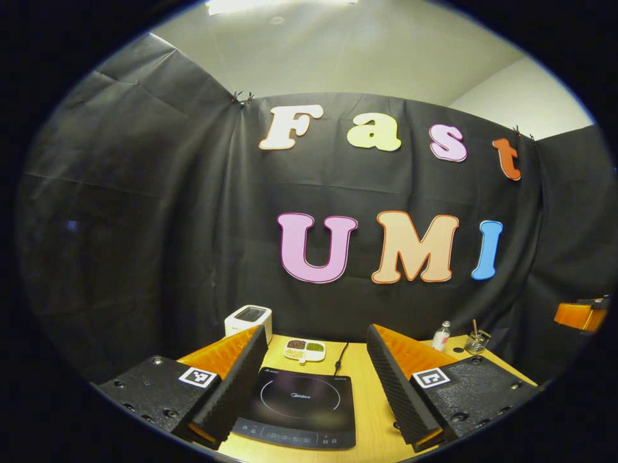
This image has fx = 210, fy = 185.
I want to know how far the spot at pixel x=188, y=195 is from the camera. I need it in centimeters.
around 73.7 cm

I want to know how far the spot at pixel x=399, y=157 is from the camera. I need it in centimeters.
around 72.6 cm

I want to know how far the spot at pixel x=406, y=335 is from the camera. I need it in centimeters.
around 67.9 cm

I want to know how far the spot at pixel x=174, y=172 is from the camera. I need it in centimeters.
around 63.6 cm

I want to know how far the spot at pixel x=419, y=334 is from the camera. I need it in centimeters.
around 67.0 cm

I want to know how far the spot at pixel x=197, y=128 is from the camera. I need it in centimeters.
around 70.0 cm

